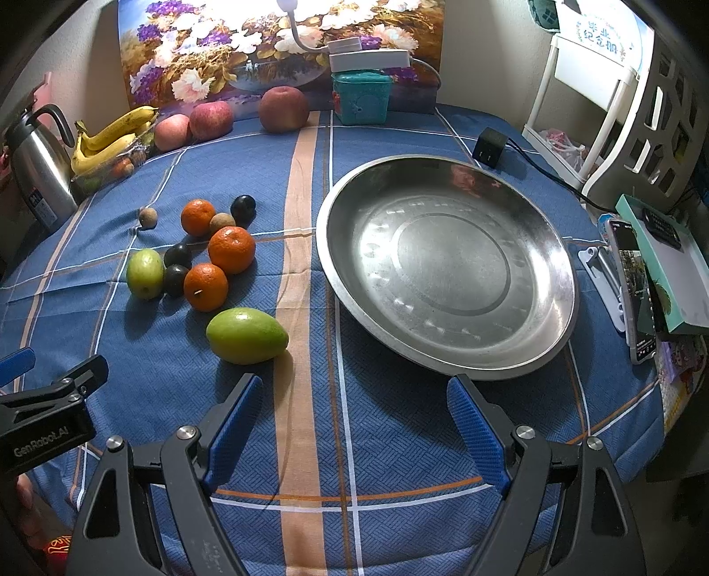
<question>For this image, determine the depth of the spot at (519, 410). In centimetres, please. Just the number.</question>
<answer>16</answer>
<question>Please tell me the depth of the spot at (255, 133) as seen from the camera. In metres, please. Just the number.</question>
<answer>0.34</answer>
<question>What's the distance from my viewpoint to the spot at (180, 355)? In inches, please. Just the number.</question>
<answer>7</answer>
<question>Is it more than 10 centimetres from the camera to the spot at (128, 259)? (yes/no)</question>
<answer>Yes.</answer>
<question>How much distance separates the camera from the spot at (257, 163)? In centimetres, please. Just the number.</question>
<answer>29</answer>
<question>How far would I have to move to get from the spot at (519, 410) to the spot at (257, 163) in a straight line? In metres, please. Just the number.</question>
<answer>0.37</answer>
